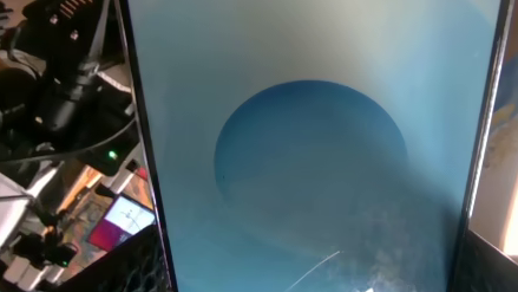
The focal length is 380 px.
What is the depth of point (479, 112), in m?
0.077
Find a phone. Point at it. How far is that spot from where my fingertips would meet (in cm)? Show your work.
Where the fingertips would meet: at (307, 245), depth ≈ 9.5 cm
Phone: at (314, 38), depth ≈ 7.3 cm
Ahead = object depth - fingertip depth = 7.3 - 9.5 = -2.2 cm
Right of the fingertips ≈ 0.2 cm
Down from the fingertips ≈ -4.7 cm
Distance = √(ahead² + right² + down²) = √((-2.2)² + 0.2² + (-4.7)²) = 5.2 cm
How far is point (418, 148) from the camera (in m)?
0.080
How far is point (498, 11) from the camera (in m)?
0.070
